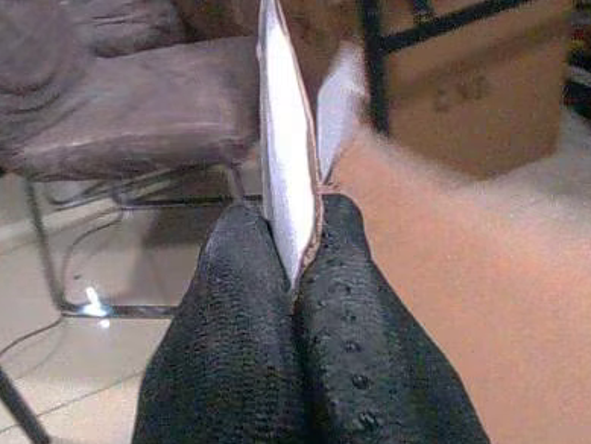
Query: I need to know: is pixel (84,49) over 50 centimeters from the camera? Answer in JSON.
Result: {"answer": true}
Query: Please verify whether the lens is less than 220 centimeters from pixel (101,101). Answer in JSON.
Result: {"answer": true}
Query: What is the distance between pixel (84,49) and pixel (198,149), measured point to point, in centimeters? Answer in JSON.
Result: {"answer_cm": 48.2}
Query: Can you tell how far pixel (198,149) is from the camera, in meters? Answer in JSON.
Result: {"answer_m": 0.963}
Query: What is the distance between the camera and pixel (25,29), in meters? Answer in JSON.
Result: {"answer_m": 1.100}
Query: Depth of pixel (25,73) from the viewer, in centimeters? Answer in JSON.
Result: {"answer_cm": 107.1}
